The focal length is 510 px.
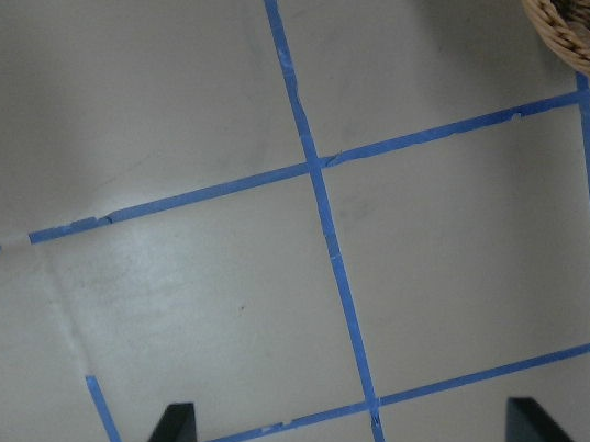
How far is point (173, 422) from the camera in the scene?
0.133 meters

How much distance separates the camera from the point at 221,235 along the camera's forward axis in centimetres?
44.2

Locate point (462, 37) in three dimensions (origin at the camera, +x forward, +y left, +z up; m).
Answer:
(0.411, -0.135, 0.148)

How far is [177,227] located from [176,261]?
0.031 meters

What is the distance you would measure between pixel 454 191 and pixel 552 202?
90 mm

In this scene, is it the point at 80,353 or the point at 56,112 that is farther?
the point at 80,353

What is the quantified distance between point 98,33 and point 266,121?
0.145 m

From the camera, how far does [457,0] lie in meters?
0.404

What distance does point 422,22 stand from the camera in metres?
0.407

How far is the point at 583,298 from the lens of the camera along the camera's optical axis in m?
0.469

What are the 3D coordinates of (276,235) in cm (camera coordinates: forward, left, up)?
(44.4, 1.6, -1.2)

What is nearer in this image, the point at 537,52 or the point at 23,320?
the point at 537,52

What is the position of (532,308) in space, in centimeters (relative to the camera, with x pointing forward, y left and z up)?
(47.0, -22.1, -8.2)

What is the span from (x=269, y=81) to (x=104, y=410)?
0.336 meters

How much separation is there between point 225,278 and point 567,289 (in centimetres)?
31.5

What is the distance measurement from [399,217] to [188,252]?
7.32 inches

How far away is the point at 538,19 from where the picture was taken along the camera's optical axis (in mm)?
346

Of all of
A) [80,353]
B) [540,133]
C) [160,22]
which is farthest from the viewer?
[80,353]

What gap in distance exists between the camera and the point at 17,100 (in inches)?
16.20

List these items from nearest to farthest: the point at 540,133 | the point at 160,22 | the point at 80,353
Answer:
the point at 160,22 → the point at 540,133 → the point at 80,353

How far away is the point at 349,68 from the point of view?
414 mm

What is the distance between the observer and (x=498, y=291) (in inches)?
18.27

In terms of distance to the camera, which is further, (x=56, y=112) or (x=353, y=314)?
(x=353, y=314)
